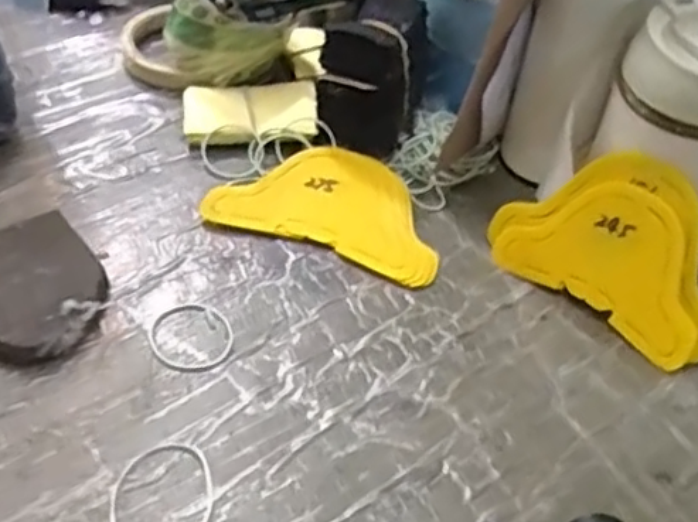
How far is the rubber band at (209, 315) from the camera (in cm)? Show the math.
Edge pixels: (147, 338), (235, 338)
True size: about 4.9 cm
Apparent size = 235 - 147 = 88 px
Focal length: about 840 px
Distance from the camera = focal length * true size / apparent size = 840 * 4.9 / 88 = 46.8 cm
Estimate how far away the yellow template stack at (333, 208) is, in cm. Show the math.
Edge pixels: (207, 192), (439, 266)
True size: about 16.0 cm
Apparent size = sqrt((439 - 207)^2 + (266 - 192)^2) = 244 px
Distance from the camera = focal length * true size / apparent size = 840 * 16.0 / 244 = 55.1 cm
